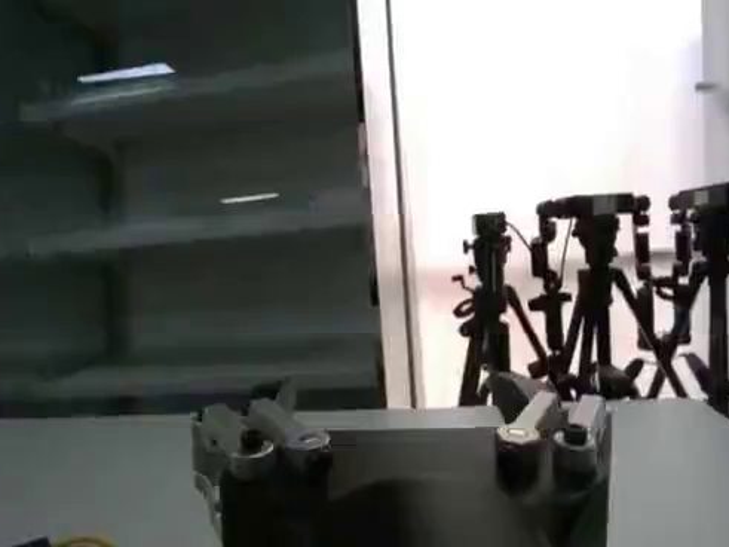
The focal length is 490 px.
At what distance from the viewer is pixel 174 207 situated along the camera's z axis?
160.6cm

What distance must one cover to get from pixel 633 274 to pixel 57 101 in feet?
5.074

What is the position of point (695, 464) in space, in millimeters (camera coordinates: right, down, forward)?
(297, 171, 421)

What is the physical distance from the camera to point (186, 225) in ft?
3.832

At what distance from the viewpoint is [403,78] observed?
1579mm

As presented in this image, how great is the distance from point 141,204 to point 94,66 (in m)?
0.453

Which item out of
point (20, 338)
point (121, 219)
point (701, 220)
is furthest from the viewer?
point (121, 219)

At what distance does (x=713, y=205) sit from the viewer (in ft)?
3.534

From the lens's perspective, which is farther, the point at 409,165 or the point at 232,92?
the point at 409,165

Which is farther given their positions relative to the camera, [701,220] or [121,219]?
[121,219]

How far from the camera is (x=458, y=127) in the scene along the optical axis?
1.563m

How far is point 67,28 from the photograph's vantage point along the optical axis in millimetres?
1501

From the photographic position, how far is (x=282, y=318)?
151.5cm

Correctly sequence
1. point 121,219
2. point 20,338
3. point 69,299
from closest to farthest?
1. point 20,338
2. point 69,299
3. point 121,219

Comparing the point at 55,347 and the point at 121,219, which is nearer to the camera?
the point at 55,347

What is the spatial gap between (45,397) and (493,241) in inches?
46.15

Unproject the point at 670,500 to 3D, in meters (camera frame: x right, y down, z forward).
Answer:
(0.241, 0.178, 0.370)

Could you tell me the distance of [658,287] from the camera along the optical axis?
125.2cm

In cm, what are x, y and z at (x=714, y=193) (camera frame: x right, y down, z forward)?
(79.5, -18.0, 107.4)

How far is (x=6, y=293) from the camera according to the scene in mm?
1242

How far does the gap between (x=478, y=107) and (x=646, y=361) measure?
899mm

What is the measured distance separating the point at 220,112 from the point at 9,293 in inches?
27.47

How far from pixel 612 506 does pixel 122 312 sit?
1573 millimetres
